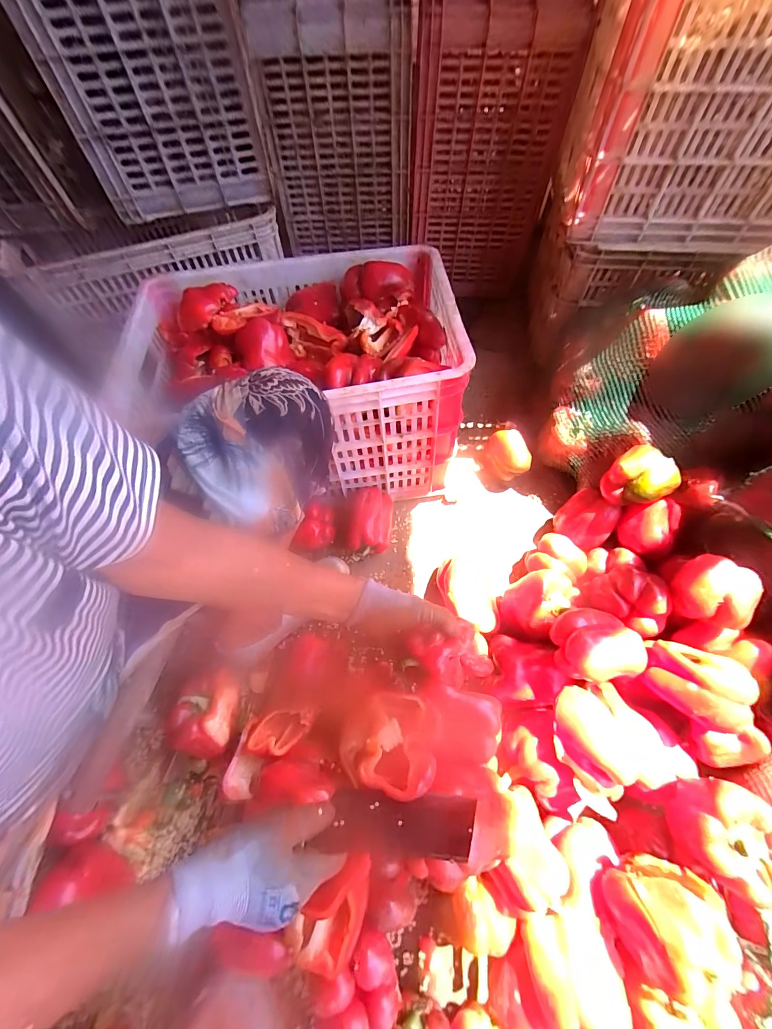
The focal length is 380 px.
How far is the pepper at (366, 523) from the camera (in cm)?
69.8
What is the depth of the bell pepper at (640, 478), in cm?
59.1
